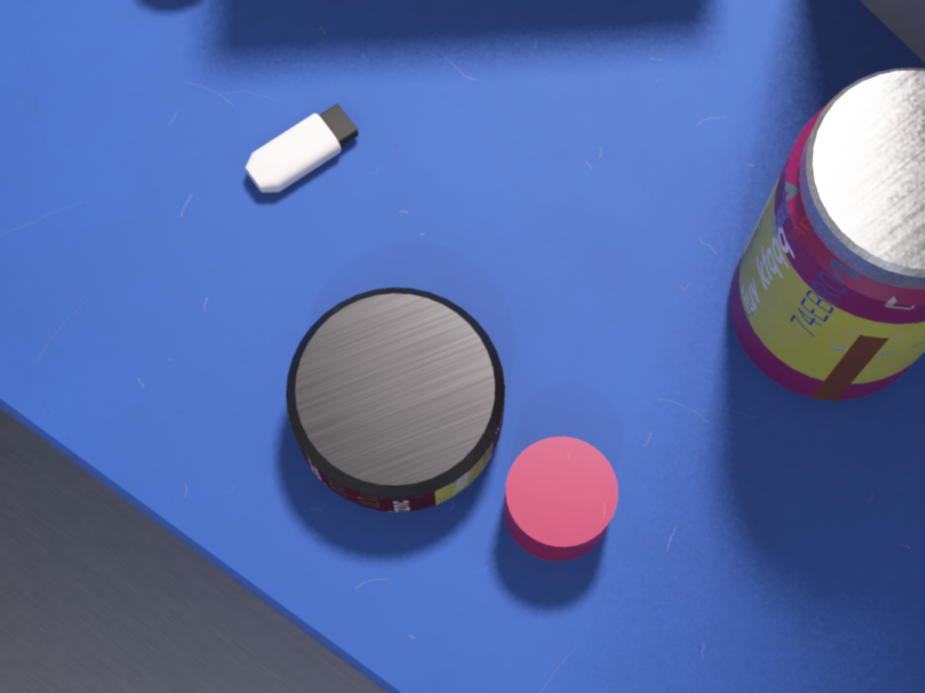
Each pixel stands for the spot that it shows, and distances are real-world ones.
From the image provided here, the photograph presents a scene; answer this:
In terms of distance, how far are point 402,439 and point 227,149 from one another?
16.1 centimetres

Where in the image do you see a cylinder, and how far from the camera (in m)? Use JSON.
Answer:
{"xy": [560, 498], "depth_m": 0.597}

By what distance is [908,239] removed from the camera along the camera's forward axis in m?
0.509

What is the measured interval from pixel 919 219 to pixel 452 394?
18.9 centimetres

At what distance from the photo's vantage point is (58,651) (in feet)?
4.782

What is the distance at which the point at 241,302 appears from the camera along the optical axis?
0.655 m

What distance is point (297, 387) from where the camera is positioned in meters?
0.607

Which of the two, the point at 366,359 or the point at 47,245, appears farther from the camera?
the point at 47,245

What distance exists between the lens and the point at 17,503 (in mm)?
1499

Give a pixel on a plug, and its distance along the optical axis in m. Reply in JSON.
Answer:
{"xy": [301, 149], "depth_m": 0.663}

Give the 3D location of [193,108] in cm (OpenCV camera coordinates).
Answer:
(-11.6, -10.3, 68.1)

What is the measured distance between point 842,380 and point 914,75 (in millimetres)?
133

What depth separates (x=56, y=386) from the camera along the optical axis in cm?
64.3

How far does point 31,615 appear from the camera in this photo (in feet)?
4.814

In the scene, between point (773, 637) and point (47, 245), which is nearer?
point (773, 637)

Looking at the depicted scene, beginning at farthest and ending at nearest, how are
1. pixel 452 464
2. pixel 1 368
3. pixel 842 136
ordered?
pixel 1 368 → pixel 452 464 → pixel 842 136

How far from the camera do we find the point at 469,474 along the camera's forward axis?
61.0 centimetres

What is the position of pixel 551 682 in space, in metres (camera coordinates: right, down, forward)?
(0.034, 0.130, 0.608)

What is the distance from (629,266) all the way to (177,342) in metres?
0.190
